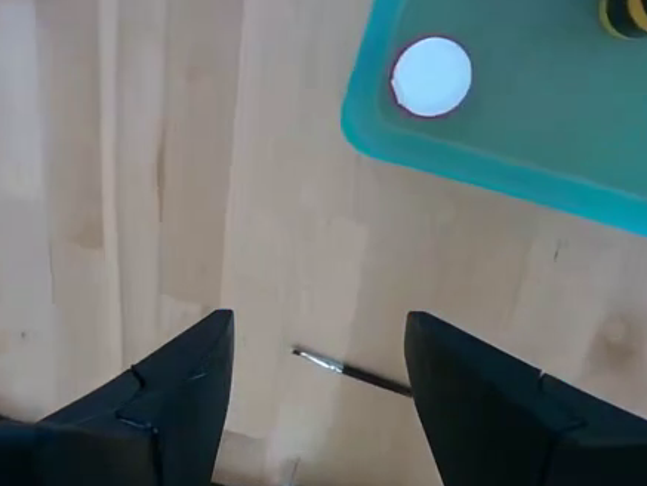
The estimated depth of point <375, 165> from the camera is 0.29 meters.
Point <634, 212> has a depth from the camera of 0.28 meters.
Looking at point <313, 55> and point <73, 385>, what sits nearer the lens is point <313, 55>.
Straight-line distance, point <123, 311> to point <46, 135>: 0.14 meters.
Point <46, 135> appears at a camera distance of 0.32 meters.
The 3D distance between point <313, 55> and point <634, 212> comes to 0.20 meters.
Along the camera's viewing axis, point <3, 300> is 0.37 meters out.
